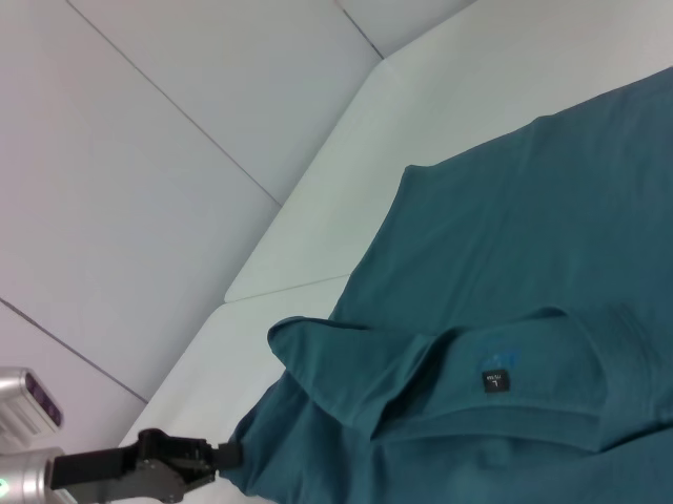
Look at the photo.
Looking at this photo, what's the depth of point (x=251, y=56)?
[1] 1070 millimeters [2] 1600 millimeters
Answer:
1
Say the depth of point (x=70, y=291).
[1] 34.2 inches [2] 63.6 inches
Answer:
1
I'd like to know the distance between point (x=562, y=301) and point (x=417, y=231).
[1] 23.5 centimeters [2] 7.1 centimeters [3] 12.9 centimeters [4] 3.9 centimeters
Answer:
1
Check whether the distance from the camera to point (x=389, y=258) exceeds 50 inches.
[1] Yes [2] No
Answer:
2
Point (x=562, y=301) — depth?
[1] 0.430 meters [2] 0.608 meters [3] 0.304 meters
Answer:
1
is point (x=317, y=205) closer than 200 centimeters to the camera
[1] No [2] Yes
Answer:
2
